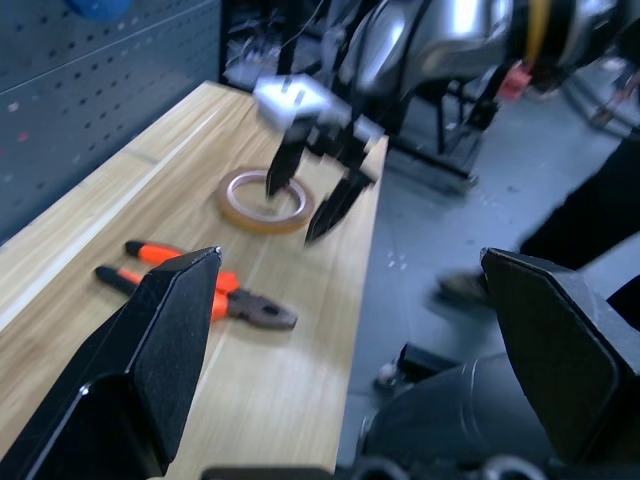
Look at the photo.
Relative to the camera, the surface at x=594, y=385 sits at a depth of 65 mm.
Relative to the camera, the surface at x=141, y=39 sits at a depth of 419 mm.
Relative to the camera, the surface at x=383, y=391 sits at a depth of 965 mm.
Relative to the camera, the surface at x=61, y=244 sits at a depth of 323 mm.
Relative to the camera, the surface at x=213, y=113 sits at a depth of 532 mm.
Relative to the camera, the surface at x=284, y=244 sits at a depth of 370 mm.
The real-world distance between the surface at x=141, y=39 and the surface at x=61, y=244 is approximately 241 mm.
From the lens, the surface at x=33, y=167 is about 325 mm away.
